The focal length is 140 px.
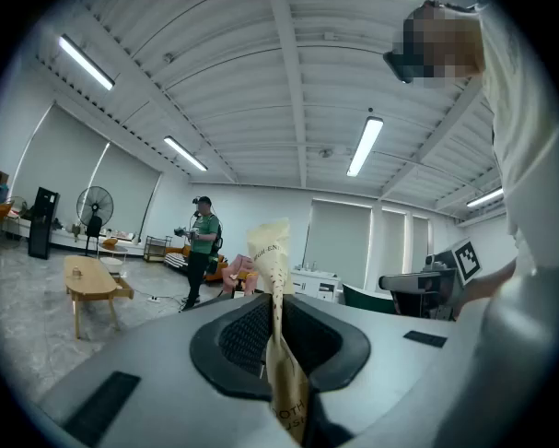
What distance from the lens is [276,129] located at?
203.3cm

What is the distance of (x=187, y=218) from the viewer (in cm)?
412.4

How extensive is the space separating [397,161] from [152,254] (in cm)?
635.6

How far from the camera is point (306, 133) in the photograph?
1.990 m

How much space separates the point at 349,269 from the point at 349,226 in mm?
1097

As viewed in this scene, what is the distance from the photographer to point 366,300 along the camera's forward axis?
2149 millimetres

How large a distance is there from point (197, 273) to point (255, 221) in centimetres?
216.3

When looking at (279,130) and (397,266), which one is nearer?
(279,130)

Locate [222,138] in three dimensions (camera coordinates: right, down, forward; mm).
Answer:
(-1138, -1710, 2390)

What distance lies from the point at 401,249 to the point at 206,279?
5.014 m

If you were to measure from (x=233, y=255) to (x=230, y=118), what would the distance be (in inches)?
124.79

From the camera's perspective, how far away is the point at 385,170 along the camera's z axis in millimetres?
2319

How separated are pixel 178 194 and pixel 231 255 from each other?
2.935 metres

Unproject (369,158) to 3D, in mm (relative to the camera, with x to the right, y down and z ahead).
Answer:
(1672, -1217, 2158)

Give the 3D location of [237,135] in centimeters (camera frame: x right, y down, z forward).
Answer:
(-79.5, -166.5, 228.7)

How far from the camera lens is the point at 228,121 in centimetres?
193.4

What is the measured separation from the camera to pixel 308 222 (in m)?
3.512

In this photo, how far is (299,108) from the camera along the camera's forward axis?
1404 millimetres

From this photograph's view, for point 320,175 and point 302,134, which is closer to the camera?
point 302,134

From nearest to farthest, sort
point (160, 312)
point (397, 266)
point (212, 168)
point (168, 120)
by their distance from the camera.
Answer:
point (160, 312) → point (168, 120) → point (397, 266) → point (212, 168)

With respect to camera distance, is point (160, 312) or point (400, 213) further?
point (400, 213)

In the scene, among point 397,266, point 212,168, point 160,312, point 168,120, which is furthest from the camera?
point 212,168

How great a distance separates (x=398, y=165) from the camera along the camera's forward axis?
2063mm
